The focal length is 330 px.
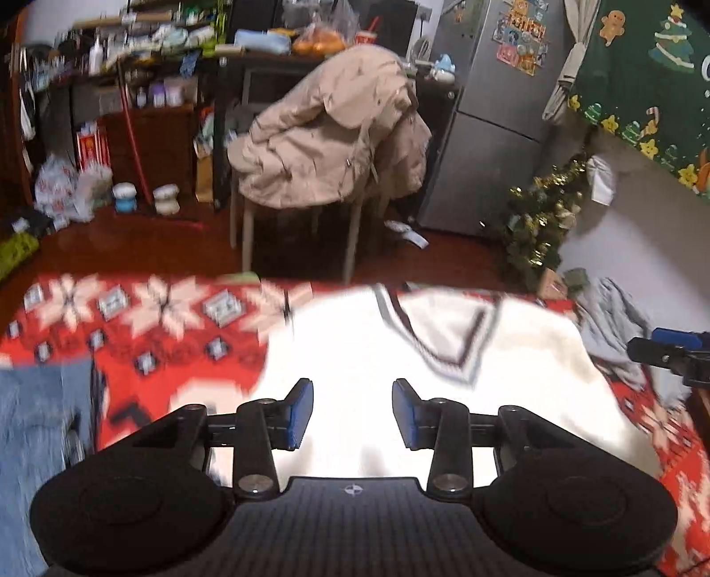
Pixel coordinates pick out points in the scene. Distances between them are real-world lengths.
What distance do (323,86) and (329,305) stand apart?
0.699m

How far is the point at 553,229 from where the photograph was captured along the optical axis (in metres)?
1.225

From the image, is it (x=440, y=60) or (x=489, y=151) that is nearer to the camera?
(x=440, y=60)

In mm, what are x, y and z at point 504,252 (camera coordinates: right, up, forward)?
(800, 305, 1613)

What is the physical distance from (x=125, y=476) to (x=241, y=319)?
26.9cm

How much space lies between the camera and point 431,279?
128.2 centimetres

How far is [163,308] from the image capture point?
0.298 m

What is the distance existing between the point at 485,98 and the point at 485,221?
63.2cm

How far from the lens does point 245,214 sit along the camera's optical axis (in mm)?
826

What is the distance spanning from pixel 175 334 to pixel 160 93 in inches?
58.49

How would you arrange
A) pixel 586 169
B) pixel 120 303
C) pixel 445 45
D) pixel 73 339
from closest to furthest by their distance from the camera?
pixel 73 339
pixel 120 303
pixel 586 169
pixel 445 45

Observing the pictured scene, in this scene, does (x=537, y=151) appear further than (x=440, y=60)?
Yes

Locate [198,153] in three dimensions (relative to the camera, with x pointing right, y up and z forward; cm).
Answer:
(-70.6, 71.0, 126.1)

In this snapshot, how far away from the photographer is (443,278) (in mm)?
1308

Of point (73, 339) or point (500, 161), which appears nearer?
point (73, 339)

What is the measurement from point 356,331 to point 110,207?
5.566 feet

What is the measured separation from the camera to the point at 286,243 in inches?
50.99

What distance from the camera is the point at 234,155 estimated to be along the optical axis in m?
0.831

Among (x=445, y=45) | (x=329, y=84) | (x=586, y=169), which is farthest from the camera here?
(x=445, y=45)

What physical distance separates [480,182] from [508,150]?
21.3cm

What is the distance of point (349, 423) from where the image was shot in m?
0.243

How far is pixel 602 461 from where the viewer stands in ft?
0.181

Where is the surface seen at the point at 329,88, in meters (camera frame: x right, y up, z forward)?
(-0.063, 0.567, 0.707)
